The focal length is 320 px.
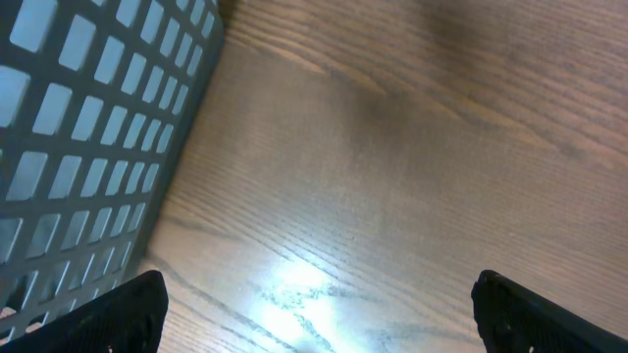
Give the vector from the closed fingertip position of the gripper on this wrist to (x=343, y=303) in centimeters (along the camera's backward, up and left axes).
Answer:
(-20.3, -8.4, -2.7)

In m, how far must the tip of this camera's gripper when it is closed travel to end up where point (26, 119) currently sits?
0.153

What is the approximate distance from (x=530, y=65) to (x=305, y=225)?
255 mm

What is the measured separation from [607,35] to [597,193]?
0.141 metres

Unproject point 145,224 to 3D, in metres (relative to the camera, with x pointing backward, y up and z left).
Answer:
(-0.301, -0.044, 0.162)

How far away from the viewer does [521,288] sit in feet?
0.260

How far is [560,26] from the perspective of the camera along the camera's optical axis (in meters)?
0.287

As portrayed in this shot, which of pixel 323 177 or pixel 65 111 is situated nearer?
pixel 65 111

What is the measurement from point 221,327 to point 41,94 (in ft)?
0.828

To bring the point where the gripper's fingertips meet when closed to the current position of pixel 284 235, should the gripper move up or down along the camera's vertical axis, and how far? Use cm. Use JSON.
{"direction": "down", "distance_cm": 2.3}

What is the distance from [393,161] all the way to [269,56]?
0.163 meters

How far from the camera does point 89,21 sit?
6.24 inches

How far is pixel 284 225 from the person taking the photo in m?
0.310

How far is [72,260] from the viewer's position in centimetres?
20.9

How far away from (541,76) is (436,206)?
0.151 m

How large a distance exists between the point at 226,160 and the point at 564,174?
12.37 inches

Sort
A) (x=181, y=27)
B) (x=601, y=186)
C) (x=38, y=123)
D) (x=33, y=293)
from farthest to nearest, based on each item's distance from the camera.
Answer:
(x=601, y=186) → (x=181, y=27) → (x=33, y=293) → (x=38, y=123)

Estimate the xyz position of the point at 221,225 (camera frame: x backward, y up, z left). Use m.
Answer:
(-0.318, -0.047, 0.095)

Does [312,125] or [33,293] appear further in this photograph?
[312,125]

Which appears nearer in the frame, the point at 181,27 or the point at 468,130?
the point at 181,27

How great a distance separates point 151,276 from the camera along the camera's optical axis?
0.088 meters

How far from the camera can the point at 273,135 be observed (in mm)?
316

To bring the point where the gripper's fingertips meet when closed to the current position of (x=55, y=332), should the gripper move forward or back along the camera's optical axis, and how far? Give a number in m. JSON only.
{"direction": "back", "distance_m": 0.036}

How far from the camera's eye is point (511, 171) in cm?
28.6

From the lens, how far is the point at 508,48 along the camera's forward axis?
0.957ft

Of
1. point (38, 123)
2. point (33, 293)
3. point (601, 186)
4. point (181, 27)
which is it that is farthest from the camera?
point (601, 186)

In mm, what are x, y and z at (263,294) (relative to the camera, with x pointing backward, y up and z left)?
(-309, -114, 51)
